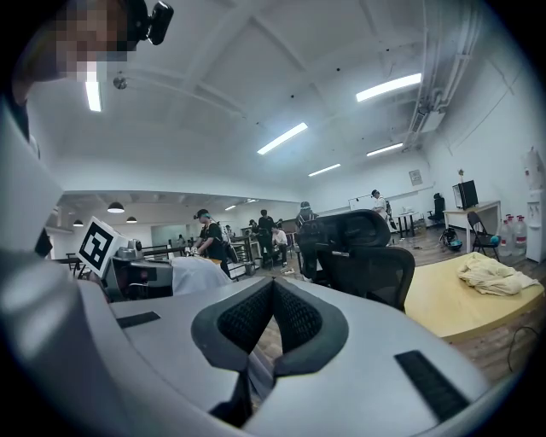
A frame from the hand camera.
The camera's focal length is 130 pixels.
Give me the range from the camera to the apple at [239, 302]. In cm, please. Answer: I don't see an apple.
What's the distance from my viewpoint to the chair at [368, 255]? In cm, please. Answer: roughly 41 centimetres
